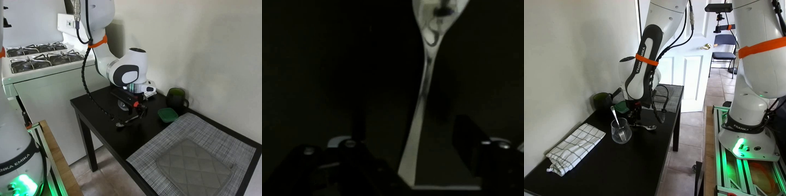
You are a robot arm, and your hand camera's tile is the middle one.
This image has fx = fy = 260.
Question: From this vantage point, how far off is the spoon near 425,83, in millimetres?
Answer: 170 millimetres.

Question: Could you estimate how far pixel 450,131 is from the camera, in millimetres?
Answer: 187 millimetres.

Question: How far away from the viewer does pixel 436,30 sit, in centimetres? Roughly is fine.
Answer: 15 centimetres.

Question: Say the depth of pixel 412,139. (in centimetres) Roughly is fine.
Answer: 18 centimetres.

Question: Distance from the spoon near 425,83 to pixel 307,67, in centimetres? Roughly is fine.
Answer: 8 centimetres.

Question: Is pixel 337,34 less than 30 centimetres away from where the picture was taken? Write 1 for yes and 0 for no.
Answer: 1

